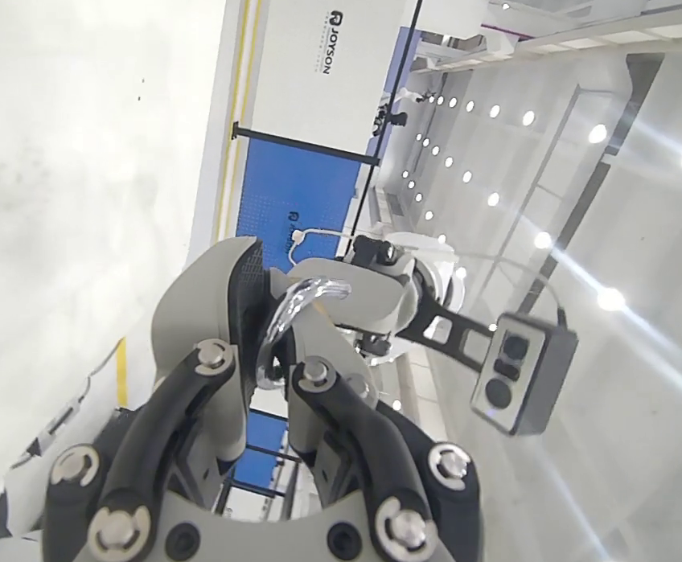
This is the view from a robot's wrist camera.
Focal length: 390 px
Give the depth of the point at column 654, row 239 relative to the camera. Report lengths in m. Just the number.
7.743
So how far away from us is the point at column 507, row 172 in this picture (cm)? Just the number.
1023.2
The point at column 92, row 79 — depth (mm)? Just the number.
264
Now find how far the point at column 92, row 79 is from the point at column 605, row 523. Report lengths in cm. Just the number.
800.2
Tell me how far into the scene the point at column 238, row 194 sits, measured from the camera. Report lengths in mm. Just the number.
3542
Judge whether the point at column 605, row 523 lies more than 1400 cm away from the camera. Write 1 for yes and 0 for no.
0
